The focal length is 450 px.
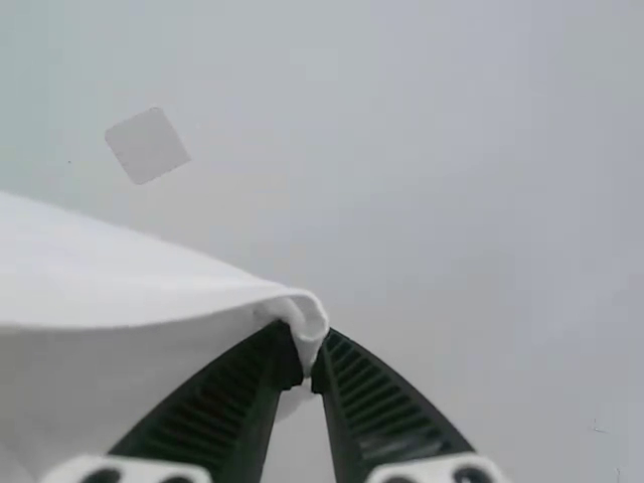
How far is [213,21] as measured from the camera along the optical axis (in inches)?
8.61

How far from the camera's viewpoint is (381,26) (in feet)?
0.739

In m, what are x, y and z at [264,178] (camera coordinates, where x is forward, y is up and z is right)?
(0.219, 0.031, -0.033)

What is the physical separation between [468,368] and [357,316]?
0.203 feet

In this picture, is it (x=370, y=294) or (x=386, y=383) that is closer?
(x=386, y=383)

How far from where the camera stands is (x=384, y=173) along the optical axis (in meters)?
0.224

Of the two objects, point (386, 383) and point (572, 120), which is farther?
point (572, 120)

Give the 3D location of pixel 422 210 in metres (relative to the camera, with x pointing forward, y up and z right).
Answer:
(0.225, 0.016, 0.045)

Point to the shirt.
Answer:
[132, 302]

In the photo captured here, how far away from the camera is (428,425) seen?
87 millimetres

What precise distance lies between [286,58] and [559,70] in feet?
0.457

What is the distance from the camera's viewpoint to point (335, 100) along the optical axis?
22.3cm

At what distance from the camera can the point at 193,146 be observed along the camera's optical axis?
217 mm

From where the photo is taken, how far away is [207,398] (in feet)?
0.304

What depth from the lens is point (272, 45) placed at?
0.220 meters

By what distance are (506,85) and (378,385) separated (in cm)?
19.0
